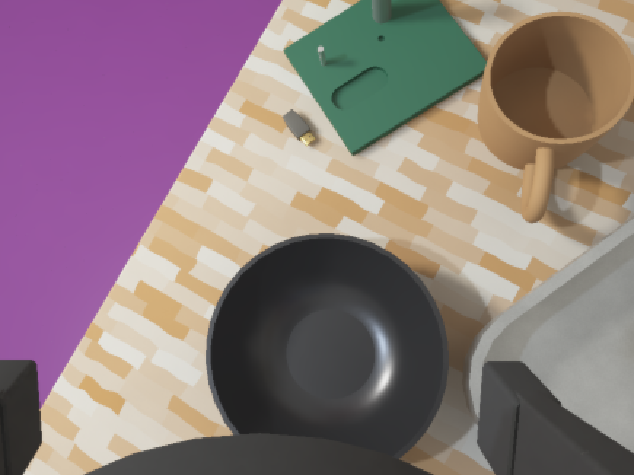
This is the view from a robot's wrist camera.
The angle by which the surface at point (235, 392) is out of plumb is 28 deg.
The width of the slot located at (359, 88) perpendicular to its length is 18 millimetres.
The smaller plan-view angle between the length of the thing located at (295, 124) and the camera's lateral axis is 53 deg.
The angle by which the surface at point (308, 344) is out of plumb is 90 deg.
